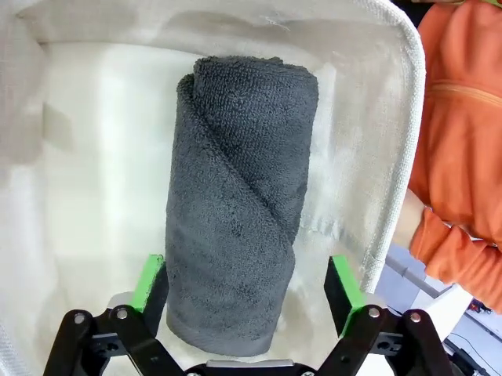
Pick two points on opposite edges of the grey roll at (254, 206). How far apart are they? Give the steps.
True size ≈ 8.1 cm
Opposite edges: (168, 199), (301, 211)
Apparent size = √((301 − 168)² + (211 − 199)²) = 134 px
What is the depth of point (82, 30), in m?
0.136
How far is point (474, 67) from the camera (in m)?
0.257
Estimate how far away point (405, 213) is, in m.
0.399
